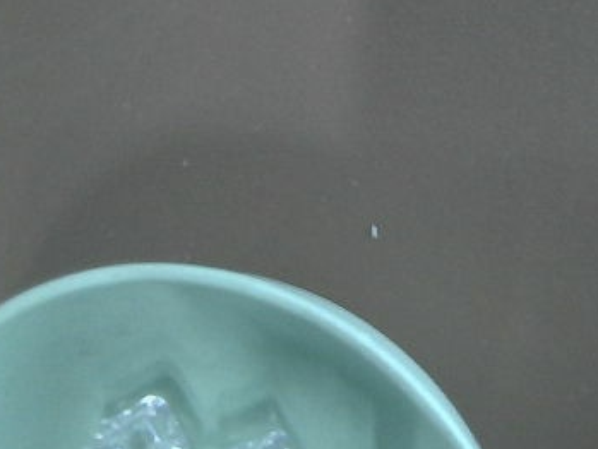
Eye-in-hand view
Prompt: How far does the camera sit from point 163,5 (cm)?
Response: 20.2

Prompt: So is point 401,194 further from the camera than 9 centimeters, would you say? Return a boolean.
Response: True

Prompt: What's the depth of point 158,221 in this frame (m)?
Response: 0.208

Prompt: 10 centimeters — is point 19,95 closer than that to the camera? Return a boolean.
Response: False

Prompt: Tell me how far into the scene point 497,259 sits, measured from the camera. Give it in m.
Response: 0.185

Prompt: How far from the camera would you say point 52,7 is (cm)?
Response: 21.1

